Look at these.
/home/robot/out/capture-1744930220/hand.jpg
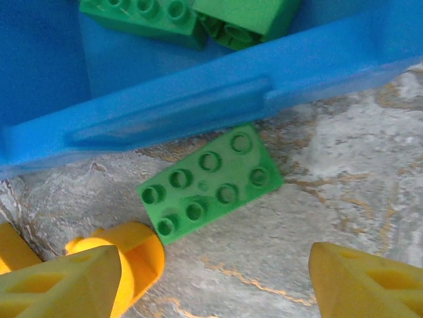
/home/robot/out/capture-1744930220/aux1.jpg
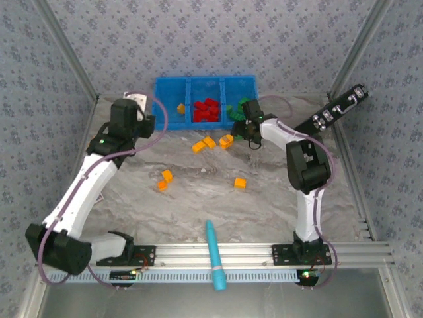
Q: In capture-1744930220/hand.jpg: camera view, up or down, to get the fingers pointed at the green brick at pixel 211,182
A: up
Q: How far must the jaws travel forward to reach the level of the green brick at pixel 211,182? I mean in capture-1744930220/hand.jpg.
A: 0.030 m
